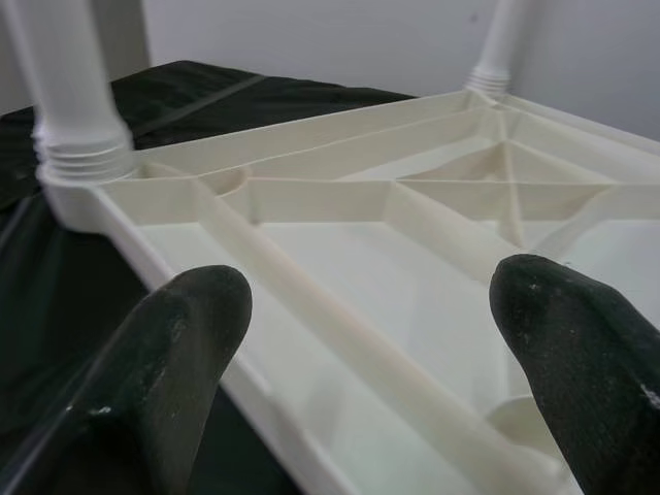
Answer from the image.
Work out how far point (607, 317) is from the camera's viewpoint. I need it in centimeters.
Estimated at 6.7 cm.
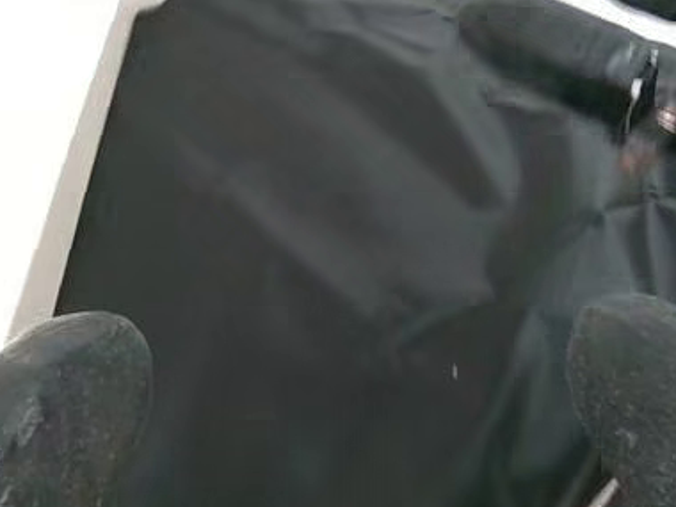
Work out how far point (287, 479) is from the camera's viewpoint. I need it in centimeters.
Estimated at 21.8 cm.
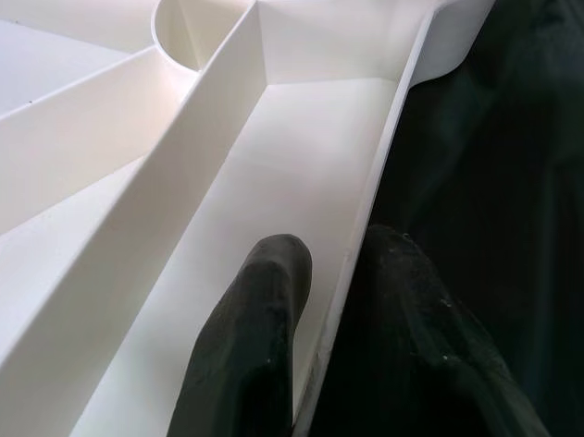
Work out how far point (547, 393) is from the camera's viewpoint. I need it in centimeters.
Estimated at 9.6 cm.
